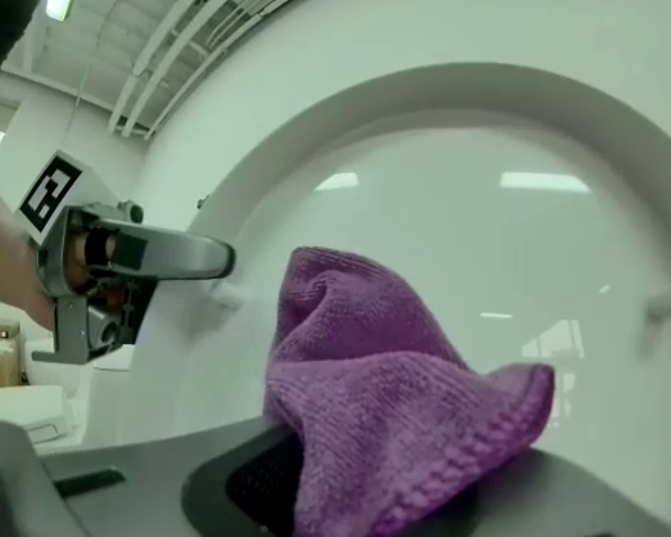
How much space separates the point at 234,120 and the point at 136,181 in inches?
73.35

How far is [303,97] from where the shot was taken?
59.8 centimetres

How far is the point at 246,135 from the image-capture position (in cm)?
70.8

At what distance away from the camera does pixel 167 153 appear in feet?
4.28

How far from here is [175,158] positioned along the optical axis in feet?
3.78

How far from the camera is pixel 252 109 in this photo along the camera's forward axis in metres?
0.74

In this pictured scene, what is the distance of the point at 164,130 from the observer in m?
1.62

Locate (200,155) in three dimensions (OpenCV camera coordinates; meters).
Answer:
(-0.592, -0.516, 0.904)

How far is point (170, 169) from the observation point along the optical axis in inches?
45.58

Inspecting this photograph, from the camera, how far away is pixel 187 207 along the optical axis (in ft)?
2.80

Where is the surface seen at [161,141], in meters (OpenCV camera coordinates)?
(-1.439, -1.100, 1.560)
